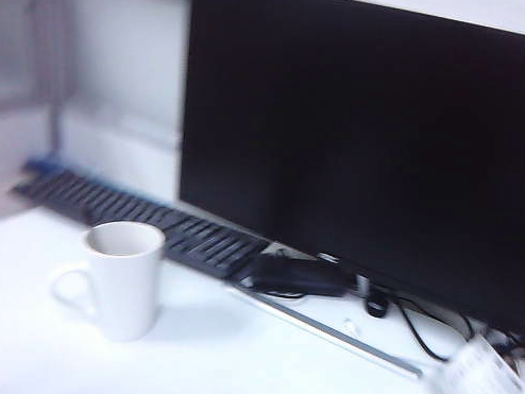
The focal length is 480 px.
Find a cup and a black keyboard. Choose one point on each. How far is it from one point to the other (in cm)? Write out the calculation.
Cup: pixel (131, 304), depth ≈ 55.3 cm
Black keyboard: pixel (216, 250), depth ≈ 75.9 cm
Difference across the image ≈ 8.0 cm
Depth difference = 75.9 − 55.3 = 20.6 cm
Total distance = √(difference across the image² + depth difference²) = √(8.0² + 20.6²) = 22.1 cm
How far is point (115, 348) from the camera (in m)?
0.567
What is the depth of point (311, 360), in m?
0.612
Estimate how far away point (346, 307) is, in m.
0.731
